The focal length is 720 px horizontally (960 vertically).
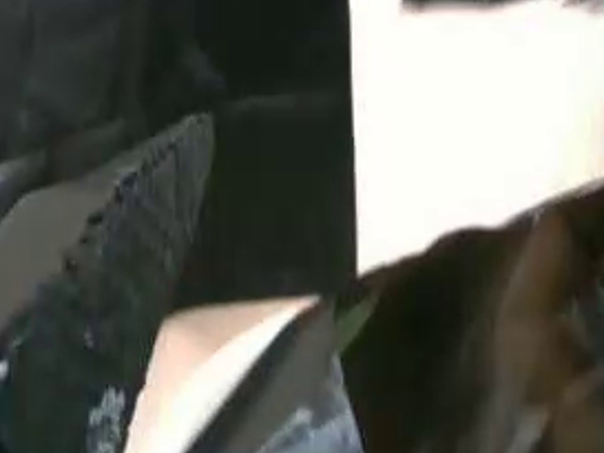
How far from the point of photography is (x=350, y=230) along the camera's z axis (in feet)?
1.814

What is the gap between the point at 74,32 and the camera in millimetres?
453

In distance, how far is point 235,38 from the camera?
19.76 inches

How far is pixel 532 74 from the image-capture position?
77.7 cm

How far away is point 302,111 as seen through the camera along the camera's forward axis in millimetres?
524

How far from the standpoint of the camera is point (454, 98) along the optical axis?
70.3 cm

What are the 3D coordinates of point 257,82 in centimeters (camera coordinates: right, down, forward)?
(-2.8, -7.6, 51.2)

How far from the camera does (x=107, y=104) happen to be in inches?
18.65

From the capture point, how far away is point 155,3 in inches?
18.92

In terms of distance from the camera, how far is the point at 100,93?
46.9 cm
